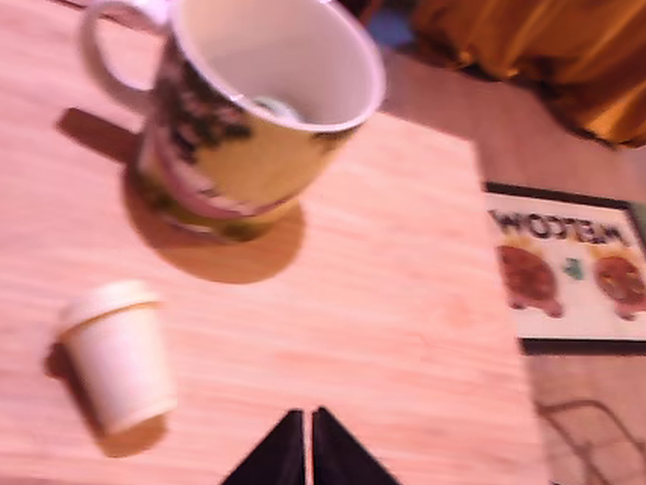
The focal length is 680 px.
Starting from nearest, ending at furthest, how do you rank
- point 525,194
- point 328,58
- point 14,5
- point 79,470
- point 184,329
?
point 79,470 < point 184,329 < point 328,58 < point 14,5 < point 525,194

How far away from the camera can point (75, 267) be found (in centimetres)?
25.1

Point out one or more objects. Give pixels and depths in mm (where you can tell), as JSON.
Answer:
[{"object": "welcome mat", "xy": [578, 265], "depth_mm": 1672}, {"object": "capsule", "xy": [119, 355], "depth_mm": 209}, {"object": "mug", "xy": [252, 91]}]

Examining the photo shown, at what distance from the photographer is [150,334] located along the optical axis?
0.218m

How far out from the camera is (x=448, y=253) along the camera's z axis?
353mm

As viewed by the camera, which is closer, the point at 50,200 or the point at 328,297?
the point at 50,200

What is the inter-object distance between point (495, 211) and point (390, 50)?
0.512m

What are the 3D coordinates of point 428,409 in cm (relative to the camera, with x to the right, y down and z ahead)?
(4.5, 7.1, 29.1)

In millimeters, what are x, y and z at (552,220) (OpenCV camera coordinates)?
(560, -52, 1724)

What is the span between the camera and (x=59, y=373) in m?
0.225

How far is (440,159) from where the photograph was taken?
39.5 centimetres

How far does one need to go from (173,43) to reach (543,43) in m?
1.862

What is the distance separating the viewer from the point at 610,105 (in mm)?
1926

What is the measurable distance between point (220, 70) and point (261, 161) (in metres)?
0.071

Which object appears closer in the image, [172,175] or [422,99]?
[172,175]

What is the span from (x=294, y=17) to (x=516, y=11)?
5.361ft

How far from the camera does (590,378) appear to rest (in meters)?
1.482

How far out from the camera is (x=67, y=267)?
249mm
